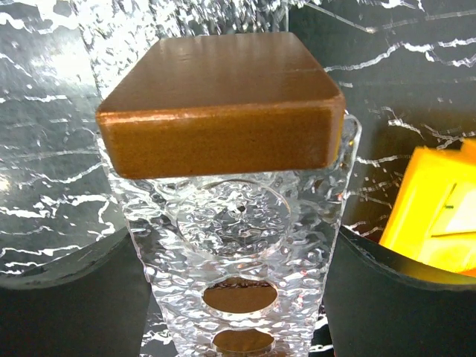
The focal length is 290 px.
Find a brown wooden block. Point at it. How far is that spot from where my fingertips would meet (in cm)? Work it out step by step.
Where the fingertips would meet: pixel (237, 219), depth ~ 14.9 cm
Brown wooden block: pixel (225, 103), depth ~ 6.4 cm
Forward = object depth - fingertip depth = 6.4 - 14.9 = -8.5 cm
Right of the fingertips ~ -0.2 cm
Down from the fingertips ~ -3.7 cm
Straight-line distance = sqrt(forward**2 + right**2 + down**2) = sqrt((-8.5)**2 + (-0.2)**2 + (-3.7)**2) = 9.3 cm
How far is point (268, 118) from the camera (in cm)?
6.4
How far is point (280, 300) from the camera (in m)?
0.12
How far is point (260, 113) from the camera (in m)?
0.06
